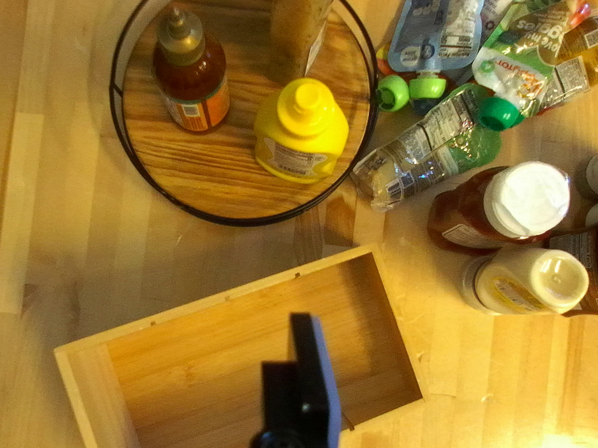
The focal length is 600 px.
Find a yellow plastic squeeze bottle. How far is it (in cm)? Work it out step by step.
Pixel: (301, 125)
Edges: (257, 115), (344, 144)
Apparent size = √((344 - 257)² + (144 - 115)²) = 92 px
Physical size ≈ 6.9 cm
Distance from the camera = focal length · physical size / apparent size = 600 · 6.9 / 92 = 45.0 cm
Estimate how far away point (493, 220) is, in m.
0.434
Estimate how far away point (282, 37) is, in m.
0.454
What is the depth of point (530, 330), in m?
0.567
